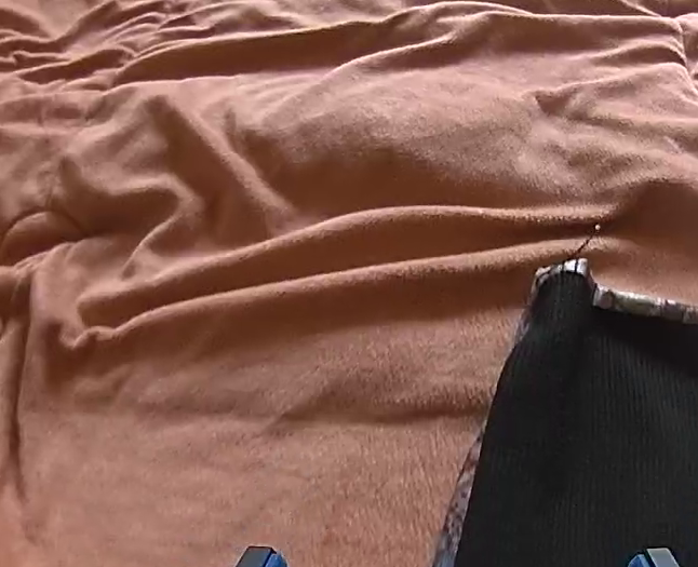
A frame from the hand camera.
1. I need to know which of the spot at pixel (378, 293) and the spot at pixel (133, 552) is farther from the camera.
The spot at pixel (378, 293).
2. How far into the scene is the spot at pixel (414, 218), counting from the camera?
~30.0 centimeters.
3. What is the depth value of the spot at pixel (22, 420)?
~25.8 centimeters.
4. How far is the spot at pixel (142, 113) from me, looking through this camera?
~35.1 centimeters.
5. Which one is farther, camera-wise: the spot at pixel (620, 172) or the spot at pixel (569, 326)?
The spot at pixel (620, 172).
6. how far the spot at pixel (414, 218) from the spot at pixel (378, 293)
~4.3 centimeters.
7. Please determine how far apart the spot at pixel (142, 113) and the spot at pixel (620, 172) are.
~25.7 centimeters.
